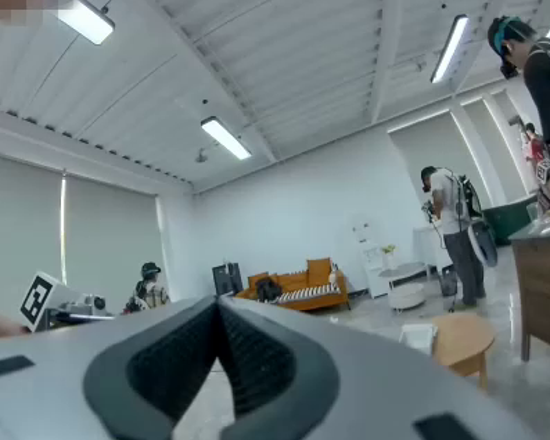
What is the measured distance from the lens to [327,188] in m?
3.914

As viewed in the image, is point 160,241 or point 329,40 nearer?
point 329,40

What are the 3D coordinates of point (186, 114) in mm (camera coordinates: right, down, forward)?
(-1063, -1326, 2229)

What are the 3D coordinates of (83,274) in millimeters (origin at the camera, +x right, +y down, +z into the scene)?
(-2297, 764, 1890)

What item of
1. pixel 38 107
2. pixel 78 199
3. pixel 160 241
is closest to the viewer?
pixel 38 107

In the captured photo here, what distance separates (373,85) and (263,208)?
9.399 feet

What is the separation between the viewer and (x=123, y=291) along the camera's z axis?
241.8 centimetres

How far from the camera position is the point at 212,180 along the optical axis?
4341 mm

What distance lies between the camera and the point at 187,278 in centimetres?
366.0

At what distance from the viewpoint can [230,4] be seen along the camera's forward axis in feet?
3.767

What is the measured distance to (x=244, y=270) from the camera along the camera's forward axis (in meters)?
4.178

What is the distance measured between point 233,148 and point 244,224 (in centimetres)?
184.5

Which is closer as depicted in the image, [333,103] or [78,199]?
[78,199]

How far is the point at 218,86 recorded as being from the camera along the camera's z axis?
1.805 m

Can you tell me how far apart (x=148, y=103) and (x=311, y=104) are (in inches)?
88.93

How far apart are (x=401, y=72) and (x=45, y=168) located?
516.1cm

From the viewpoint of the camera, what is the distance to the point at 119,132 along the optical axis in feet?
6.729

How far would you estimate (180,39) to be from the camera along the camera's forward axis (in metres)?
1.160

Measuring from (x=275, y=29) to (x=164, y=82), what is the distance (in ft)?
4.020

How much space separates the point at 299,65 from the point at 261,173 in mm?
2404

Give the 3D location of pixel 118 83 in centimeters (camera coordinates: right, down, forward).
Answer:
(-147.2, -134.0, 140.4)

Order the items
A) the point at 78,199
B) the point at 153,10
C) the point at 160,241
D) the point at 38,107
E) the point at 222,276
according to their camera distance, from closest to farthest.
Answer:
the point at 153,10
the point at 38,107
the point at 78,199
the point at 160,241
the point at 222,276

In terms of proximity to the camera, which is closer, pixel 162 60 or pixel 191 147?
pixel 162 60
